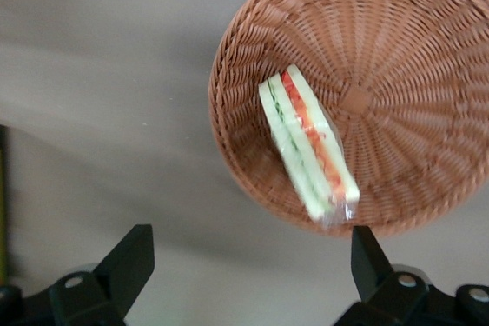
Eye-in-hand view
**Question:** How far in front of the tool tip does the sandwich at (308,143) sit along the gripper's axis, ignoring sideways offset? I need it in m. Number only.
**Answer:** 0.138

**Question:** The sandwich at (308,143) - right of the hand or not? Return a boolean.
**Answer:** True

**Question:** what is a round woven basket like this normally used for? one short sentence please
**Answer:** it's normally used for holding or serving things like bread, fruit or snacks.

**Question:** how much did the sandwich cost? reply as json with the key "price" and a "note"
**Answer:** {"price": null, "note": "can't tell the price from the photo"}

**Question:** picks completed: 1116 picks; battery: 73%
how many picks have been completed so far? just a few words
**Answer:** 1116 picks completed

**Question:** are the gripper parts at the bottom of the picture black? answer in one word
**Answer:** yes

